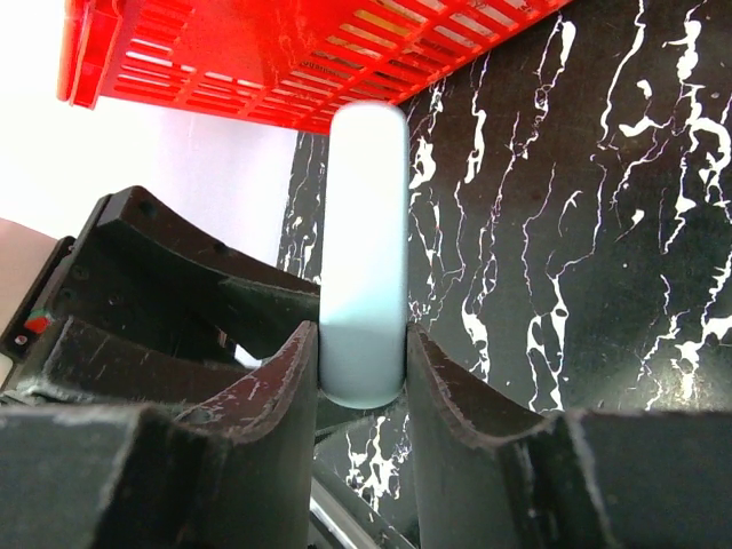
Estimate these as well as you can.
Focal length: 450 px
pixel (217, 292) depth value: 177mm.
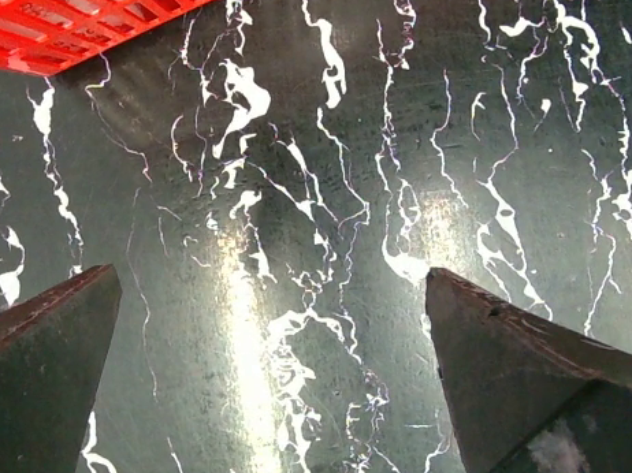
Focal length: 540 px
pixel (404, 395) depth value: 326mm.
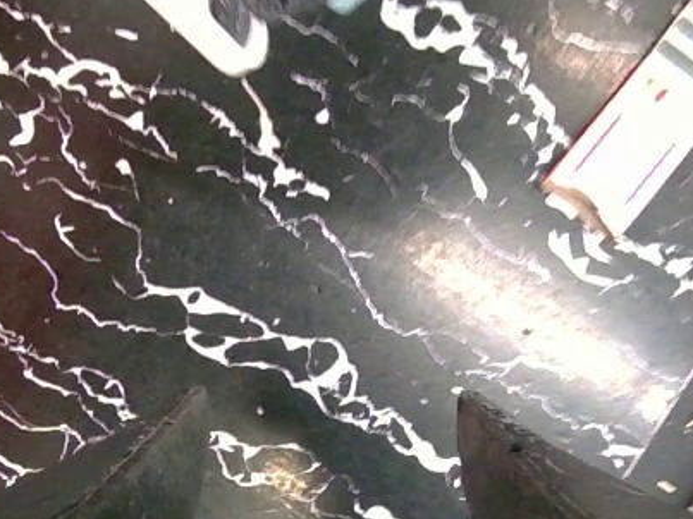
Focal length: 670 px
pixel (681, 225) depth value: 296mm.
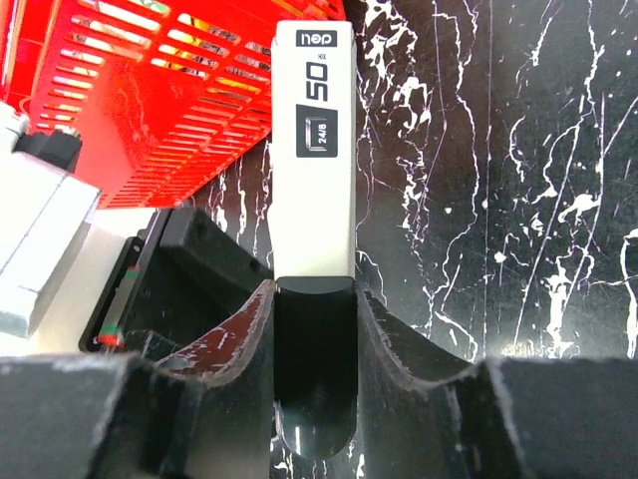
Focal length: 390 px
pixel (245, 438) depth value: 84mm.
